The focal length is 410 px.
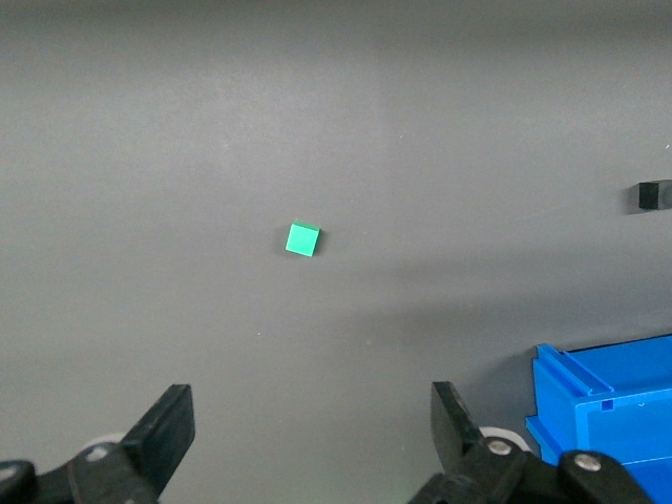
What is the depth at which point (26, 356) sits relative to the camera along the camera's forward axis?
0.600 metres

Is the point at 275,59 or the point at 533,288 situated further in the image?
the point at 533,288

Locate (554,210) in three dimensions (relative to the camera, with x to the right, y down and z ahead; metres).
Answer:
(0.299, -0.064, 0.561)

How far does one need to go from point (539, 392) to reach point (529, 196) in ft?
0.932

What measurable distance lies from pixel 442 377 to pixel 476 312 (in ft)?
0.362

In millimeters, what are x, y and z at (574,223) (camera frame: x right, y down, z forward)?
(329, -47, 564)

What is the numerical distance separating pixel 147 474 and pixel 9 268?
2.030ft

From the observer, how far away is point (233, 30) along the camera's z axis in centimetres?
51.7

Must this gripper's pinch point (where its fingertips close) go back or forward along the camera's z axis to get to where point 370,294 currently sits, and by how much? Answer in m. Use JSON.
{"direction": "forward", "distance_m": 0.418}

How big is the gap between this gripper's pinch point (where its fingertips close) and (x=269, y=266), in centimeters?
42.2

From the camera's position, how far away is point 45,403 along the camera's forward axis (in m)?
0.614

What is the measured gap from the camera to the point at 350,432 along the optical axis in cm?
62.2

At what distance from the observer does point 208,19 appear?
0.514m

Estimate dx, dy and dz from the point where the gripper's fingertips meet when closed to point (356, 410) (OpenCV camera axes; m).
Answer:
(0.036, 0.170, 0.451)

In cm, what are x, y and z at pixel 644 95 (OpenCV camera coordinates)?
(40.2, -21.3, 53.2)

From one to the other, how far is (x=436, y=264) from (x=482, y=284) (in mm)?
74

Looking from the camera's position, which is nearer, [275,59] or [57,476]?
[57,476]

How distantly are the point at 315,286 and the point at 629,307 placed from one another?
0.456 metres

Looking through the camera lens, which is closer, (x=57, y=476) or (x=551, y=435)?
(x=57, y=476)

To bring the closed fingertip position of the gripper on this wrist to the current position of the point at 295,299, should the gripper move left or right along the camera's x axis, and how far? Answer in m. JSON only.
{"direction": "left", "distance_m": 0.052}

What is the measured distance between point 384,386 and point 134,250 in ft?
1.350

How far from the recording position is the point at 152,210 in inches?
22.04

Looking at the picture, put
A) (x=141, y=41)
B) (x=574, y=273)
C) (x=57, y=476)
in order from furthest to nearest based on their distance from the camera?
(x=574, y=273)
(x=141, y=41)
(x=57, y=476)

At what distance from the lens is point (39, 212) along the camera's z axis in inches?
22.06

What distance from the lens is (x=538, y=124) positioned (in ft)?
1.769

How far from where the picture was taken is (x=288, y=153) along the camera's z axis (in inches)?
21.47

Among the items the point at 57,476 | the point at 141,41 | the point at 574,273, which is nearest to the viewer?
the point at 57,476
